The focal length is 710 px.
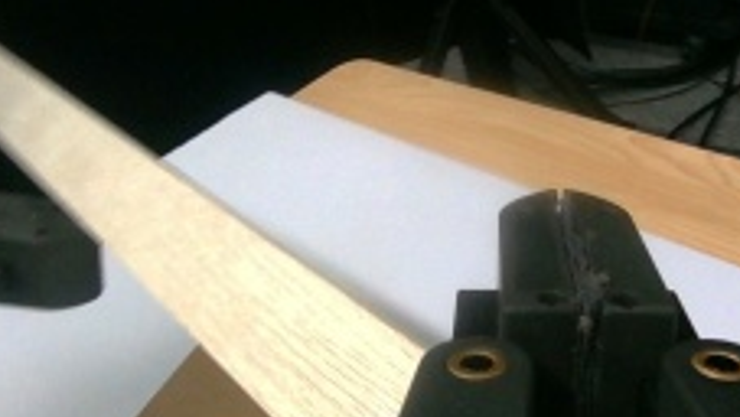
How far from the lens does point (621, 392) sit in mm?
75

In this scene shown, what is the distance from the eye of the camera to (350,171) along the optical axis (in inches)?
19.42

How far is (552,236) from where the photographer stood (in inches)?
3.71

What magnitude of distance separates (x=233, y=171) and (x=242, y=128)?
6.1 cm

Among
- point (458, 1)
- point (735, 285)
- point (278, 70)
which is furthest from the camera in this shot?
point (458, 1)

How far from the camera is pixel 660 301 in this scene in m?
0.074

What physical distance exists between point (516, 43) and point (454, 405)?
157.6 centimetres

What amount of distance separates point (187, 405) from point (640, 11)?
143.7 cm

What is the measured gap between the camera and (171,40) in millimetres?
1160

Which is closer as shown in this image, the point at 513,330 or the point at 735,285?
the point at 513,330

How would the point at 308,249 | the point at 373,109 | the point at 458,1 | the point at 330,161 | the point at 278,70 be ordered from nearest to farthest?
the point at 308,249, the point at 330,161, the point at 373,109, the point at 278,70, the point at 458,1

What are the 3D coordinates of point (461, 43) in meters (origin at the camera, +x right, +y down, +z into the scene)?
(0.213, -0.377, 1.620)

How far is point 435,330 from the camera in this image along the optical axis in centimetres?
35.1

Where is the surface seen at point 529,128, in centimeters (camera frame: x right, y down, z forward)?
(11.5, -5.7, 49.8)

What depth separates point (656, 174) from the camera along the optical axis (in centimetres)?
41.5

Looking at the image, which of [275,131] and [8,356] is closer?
[8,356]

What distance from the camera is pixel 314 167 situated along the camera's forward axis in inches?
20.18

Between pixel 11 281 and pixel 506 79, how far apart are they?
1540 mm

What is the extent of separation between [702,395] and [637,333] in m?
0.012

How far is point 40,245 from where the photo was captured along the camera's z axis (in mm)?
189

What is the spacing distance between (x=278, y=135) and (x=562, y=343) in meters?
0.503

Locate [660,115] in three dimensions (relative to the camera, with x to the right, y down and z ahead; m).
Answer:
(0.631, -0.204, 1.469)

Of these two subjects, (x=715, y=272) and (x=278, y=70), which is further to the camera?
(x=278, y=70)
